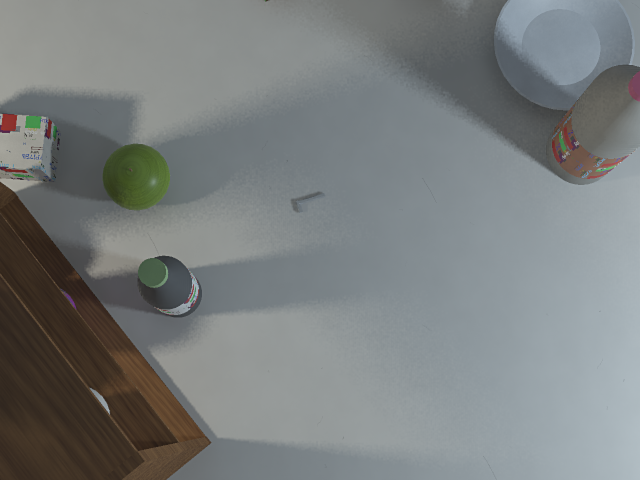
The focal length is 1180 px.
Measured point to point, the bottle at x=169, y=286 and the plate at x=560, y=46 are 0.6 metres apart.
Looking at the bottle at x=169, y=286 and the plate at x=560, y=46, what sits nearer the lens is the bottle.
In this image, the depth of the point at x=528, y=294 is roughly 1.5 metres.
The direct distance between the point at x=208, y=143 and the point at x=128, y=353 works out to 0.3 metres.
